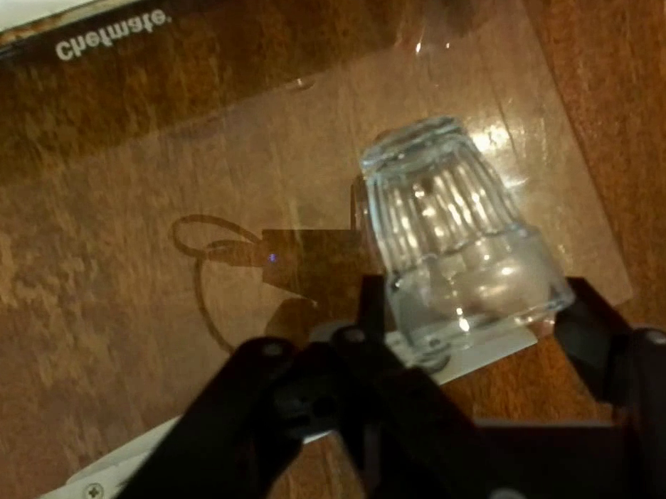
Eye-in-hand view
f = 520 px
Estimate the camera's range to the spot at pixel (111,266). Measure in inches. 8.3
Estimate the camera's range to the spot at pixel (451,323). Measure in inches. 5.7
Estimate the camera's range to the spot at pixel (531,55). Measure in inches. 8.3
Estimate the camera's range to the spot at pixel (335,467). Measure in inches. 8.5
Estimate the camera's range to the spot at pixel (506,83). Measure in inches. 8.3
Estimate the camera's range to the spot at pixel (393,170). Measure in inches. 6.4
